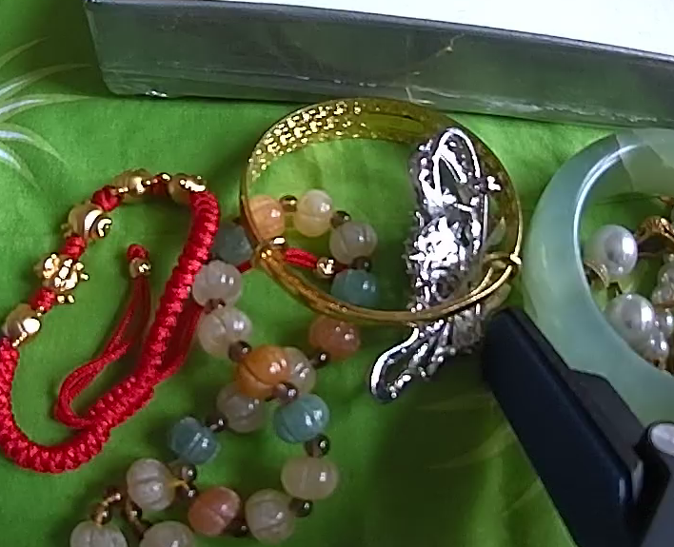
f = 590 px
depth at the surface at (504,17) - 16.9 cm
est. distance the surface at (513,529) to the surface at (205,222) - 8.9 cm
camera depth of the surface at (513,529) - 10.7 cm
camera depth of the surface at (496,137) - 14.7 cm
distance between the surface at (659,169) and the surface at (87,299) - 13.6 cm
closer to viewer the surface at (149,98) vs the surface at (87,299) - the surface at (87,299)
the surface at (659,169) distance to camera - 12.9 cm
